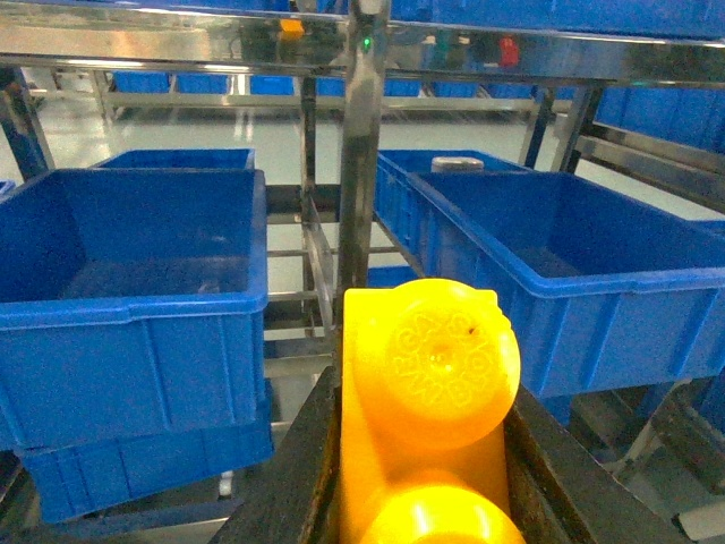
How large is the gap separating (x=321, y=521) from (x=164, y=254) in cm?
89.4

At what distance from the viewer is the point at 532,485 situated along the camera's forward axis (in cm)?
7.4

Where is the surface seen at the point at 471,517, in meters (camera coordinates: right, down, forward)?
(0.014, 0.033, 0.064)

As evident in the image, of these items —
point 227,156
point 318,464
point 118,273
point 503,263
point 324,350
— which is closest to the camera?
point 318,464

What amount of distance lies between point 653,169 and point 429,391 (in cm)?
123.3

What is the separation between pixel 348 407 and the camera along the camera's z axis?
77mm

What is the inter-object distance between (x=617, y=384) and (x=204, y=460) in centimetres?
77.3

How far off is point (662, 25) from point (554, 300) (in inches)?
14.22

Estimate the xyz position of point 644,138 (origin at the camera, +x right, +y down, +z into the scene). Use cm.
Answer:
(68.3, -36.2, 114.1)

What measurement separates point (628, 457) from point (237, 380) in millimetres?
962

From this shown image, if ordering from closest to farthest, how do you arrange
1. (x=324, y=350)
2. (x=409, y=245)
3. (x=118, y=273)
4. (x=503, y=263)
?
(x=503, y=263) → (x=324, y=350) → (x=118, y=273) → (x=409, y=245)

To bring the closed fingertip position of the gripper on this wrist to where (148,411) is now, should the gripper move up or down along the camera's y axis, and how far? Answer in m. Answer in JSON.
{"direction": "down", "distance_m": 0.114}

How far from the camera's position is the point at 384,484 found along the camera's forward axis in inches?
2.80

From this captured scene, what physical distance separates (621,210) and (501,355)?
2.872 feet

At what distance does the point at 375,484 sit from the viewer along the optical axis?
0.071 m

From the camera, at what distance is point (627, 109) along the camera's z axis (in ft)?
4.318

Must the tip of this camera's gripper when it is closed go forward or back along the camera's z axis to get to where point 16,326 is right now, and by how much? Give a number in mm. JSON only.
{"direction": "forward", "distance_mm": 288}

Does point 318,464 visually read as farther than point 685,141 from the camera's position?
No

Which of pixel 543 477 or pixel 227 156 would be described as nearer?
pixel 543 477

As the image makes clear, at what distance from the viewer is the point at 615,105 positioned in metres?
1.363

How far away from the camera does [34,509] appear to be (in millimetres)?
938

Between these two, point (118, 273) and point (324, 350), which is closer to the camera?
point (324, 350)

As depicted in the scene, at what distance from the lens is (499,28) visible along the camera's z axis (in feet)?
1.530

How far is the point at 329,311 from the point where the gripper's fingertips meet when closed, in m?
0.611

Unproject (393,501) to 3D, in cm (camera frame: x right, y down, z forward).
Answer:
(0.3, 3.3, 6.8)

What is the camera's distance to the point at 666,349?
1.913ft

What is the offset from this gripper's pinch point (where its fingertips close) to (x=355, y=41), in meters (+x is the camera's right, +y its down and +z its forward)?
(-0.026, -0.255, 0.337)
